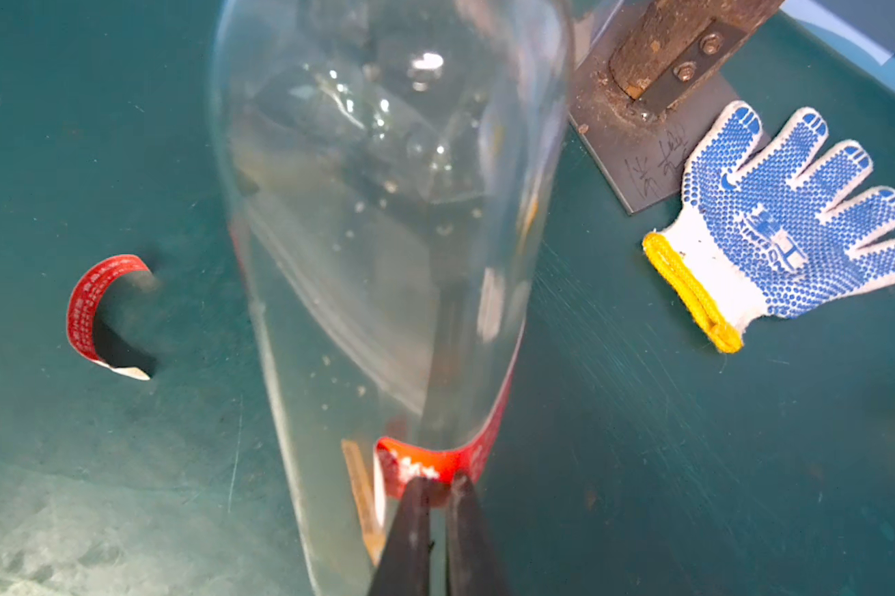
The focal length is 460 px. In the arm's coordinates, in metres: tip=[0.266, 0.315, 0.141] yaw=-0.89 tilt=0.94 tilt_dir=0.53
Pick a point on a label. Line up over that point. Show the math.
Label: pixel (84, 302)
Going straight down, the gripper lands at: (432, 507)
Offset right in the picture: about -0.138 m
Offset up in the picture: about 0.073 m
Picture right, in the arm's axes = (cos(yaw), sin(yaw)) = (cos(-0.89), sin(-0.89)) = (0.629, -0.777)
Picture up, in the arm's axes = (-sin(yaw), cos(yaw)) = (0.777, 0.629)
Move = offset right * picture right + offset up * picture up = -0.138 * (0.629, -0.777) + 0.073 * (0.777, 0.629) = (-0.030, 0.153) m
Goal = tip + move = (0.266, 0.315) + (-0.030, 0.153) = (0.236, 0.468) m
Length of the move = sqrt((-0.030)^2 + 0.153^2) = 0.156 m
Already lined up (within 0.02 m)? 0.156 >= 0.02, so no
